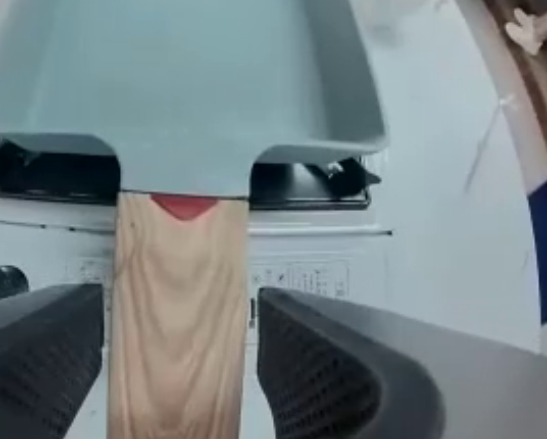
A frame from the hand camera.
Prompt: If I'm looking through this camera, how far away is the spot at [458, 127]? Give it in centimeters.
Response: Close to 34.0 centimeters.

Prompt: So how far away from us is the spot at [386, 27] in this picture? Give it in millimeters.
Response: 336 millimeters, roughly.

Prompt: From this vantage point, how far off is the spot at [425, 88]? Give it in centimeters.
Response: Close to 33.4 centimeters.

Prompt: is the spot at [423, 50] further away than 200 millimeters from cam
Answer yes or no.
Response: Yes

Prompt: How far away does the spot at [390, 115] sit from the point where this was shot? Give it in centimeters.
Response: Maybe 31.2 centimeters.

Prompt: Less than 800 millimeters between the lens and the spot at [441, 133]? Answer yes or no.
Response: Yes

